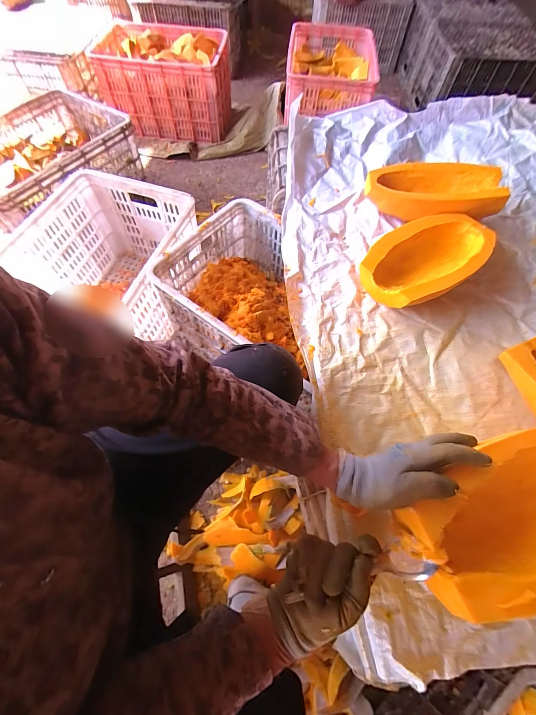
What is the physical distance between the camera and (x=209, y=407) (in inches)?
12.90

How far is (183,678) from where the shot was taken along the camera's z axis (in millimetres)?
274

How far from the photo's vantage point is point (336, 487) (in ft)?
1.124

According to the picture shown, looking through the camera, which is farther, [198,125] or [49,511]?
[198,125]

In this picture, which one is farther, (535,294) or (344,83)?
(344,83)

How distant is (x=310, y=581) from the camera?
0.325 meters

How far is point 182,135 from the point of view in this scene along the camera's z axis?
4.432ft

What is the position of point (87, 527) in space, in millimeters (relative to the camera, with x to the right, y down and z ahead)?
(-145, 137, 247)

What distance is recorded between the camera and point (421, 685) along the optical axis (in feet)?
1.079

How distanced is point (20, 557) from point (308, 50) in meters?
1.929

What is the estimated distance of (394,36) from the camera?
181.6 centimetres

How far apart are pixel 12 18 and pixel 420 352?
238.8 centimetres

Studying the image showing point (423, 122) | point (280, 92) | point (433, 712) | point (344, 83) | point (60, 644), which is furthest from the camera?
point (280, 92)

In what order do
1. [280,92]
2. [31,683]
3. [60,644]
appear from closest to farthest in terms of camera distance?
1. [31,683]
2. [60,644]
3. [280,92]

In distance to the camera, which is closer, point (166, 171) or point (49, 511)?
point (49, 511)

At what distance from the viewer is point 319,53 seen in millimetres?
1345

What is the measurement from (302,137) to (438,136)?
1.232ft

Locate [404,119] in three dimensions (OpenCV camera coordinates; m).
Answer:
(0.366, -0.637, 0.822)

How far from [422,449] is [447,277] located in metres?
0.316

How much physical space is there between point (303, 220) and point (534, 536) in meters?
0.638

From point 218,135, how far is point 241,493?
1.495m

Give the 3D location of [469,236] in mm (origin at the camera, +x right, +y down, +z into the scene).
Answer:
(392, -236, 598)

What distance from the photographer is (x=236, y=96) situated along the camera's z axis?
1.466 m
